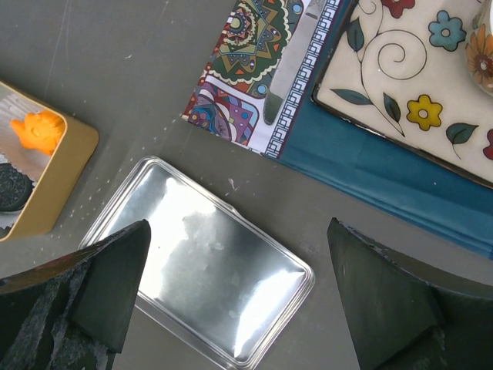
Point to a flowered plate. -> x=416, y=85
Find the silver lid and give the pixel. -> x=200, y=277
